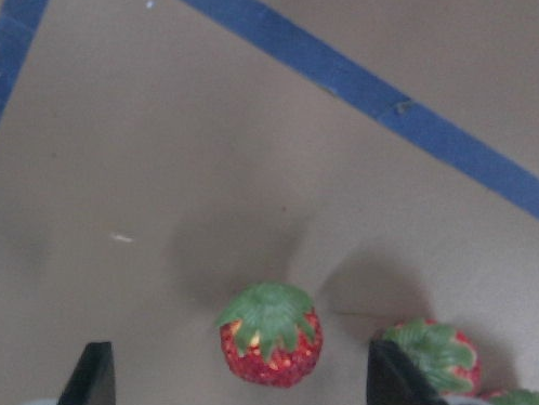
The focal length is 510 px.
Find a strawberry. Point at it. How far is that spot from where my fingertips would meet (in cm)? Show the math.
Where the fingertips would meet: pixel (240, 360), depth ≈ 15.9 cm
Strawberry: pixel (271, 331), depth ≈ 14.6 cm
Ahead = object depth - fingertip depth = 14.6 - 15.9 = -1.3 cm
Right of the fingertips ≈ 0.8 cm
Down from the fingertips ≈ -1.2 cm
Straight-line distance = √(ahead² + right² + down²) = √((-1.3)² + 0.8² + (-1.2)²) = 1.9 cm
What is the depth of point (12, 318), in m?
0.170
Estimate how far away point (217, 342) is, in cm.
17.4
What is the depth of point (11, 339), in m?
0.173
